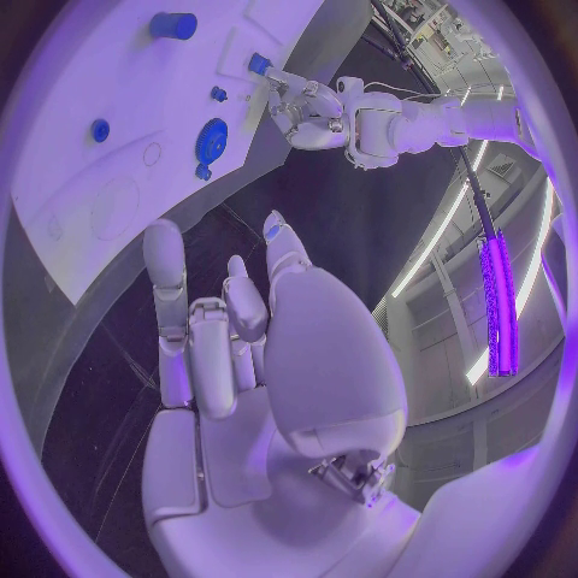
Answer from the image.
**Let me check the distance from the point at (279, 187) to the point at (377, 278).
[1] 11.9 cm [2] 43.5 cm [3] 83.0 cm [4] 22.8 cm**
[3] 83.0 cm

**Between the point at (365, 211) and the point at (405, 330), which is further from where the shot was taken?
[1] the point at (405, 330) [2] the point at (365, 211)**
[1] the point at (405, 330)

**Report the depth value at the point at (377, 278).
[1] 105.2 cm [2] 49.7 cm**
[1] 105.2 cm

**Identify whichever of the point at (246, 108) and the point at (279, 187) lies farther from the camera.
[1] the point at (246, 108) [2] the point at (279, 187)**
[2] the point at (279, 187)

